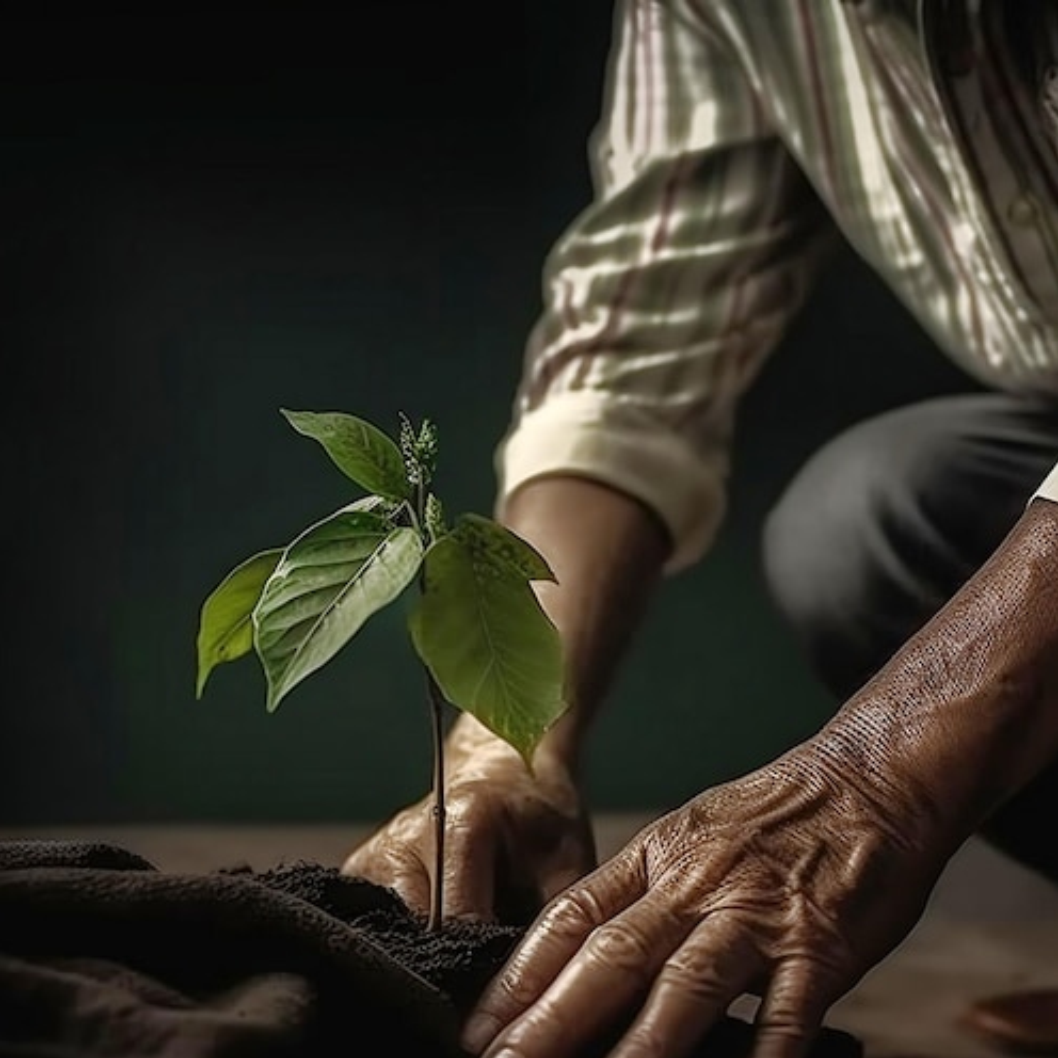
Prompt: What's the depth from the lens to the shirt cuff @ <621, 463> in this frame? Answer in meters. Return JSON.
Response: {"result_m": 1.576}

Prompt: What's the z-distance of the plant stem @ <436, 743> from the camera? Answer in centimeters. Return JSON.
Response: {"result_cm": 121.3}

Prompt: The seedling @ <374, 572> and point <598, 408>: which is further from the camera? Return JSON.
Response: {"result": "point <598, 408>"}

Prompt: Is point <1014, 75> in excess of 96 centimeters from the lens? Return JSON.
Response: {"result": true}

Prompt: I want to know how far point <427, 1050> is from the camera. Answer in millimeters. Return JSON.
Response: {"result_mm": 1151}

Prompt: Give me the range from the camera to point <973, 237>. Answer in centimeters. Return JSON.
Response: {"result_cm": 154.9}

